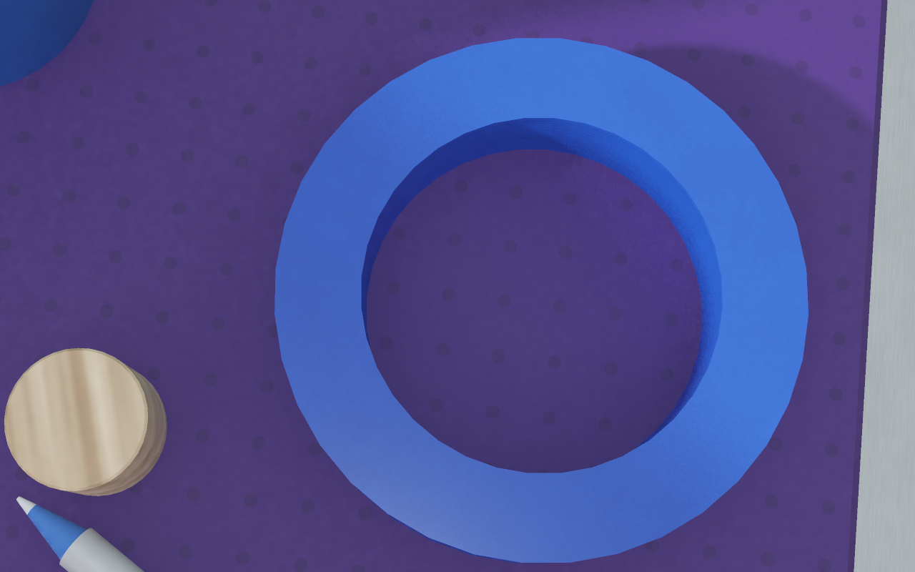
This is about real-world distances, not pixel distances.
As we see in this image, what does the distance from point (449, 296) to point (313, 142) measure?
0.048m

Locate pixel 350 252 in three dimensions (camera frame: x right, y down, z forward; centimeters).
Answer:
(-2.2, -0.7, 30.5)

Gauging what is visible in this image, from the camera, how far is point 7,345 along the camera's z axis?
0.324m

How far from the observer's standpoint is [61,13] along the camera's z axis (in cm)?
32.1

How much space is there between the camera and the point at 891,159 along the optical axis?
102.7 centimetres

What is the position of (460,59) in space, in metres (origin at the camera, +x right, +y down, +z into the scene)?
(0.001, -0.049, 0.313)

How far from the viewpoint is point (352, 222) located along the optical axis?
306 mm

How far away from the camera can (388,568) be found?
0.316 metres

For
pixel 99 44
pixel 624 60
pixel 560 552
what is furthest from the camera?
pixel 99 44

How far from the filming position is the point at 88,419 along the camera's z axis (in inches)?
11.76

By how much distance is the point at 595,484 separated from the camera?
296mm

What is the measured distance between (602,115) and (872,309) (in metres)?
0.743

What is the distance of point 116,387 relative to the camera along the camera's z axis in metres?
0.300

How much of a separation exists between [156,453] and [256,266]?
0.047 m

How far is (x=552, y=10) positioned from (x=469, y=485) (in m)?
0.117

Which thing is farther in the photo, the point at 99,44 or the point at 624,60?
the point at 99,44

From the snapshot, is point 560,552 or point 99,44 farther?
point 99,44

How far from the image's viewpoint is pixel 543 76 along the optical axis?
0.313 m

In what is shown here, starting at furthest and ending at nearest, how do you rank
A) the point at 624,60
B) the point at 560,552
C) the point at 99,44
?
the point at 99,44
the point at 624,60
the point at 560,552

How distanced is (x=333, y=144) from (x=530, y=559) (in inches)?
3.79

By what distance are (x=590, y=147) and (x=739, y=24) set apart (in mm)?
50

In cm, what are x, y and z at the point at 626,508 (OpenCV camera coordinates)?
(3.4, 4.5, 29.6)
